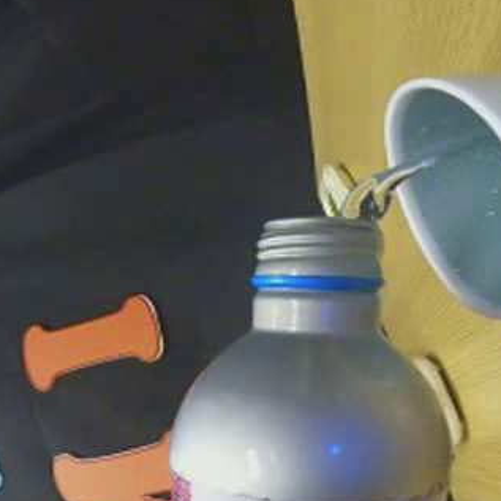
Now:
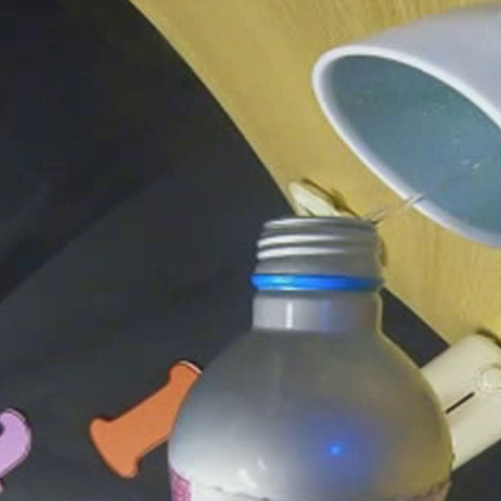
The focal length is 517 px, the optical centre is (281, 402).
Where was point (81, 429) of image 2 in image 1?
[17, 332]
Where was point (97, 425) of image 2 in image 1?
[33, 333]
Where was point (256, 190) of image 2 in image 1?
[291, 159]
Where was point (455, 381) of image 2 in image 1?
hidden
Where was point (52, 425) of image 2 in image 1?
out of view
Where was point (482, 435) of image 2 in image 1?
hidden
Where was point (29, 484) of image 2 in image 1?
out of view
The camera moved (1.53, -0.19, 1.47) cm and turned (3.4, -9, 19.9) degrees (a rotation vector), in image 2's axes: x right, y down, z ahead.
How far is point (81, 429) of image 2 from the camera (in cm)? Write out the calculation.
In image 1: (17, 332)
Lens distortion: too large to triangulate
Depth by eye ~ 96.0 cm
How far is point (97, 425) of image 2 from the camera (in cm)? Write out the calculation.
In image 1: (33, 333)
Lens distortion: too large to triangulate
Depth by eye ~ 95.2 cm
